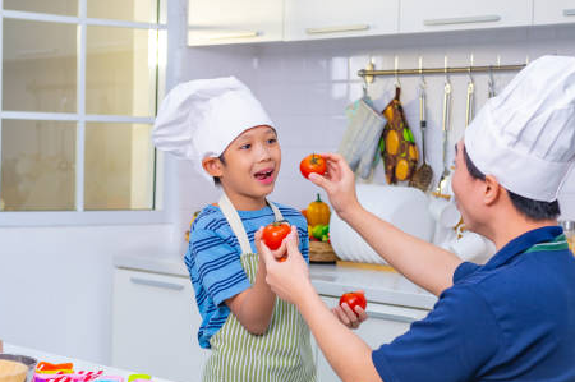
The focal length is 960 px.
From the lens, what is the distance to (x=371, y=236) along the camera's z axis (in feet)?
6.63

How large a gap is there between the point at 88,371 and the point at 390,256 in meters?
0.65

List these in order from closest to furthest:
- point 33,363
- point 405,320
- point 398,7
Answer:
point 33,363 < point 405,320 < point 398,7

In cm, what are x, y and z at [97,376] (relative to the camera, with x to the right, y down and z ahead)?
(-35, 34, 173)

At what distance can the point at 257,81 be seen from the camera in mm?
4190

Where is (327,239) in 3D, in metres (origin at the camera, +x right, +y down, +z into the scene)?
(0.15, 0.18, 3.48)

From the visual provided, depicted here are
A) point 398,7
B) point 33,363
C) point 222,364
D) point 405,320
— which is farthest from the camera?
point 398,7

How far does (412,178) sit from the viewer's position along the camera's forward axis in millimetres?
3567

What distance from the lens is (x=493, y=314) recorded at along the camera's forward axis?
4.47 ft

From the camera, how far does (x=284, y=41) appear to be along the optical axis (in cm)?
367

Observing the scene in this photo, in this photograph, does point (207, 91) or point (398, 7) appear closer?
point (207, 91)

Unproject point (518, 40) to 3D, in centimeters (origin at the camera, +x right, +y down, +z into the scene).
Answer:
(80, -52, 335)

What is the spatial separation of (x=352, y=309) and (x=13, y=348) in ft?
2.37

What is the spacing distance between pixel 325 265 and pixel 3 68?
4.66 feet

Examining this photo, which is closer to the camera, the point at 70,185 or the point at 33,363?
the point at 33,363

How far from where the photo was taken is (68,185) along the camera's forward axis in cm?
379

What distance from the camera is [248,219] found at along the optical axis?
6.95ft

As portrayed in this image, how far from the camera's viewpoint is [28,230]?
3.67 m

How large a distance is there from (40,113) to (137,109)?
422 mm

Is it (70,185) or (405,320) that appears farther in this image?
(70,185)

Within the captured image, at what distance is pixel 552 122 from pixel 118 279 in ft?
8.65

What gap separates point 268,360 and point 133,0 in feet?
7.65

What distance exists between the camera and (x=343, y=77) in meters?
3.86
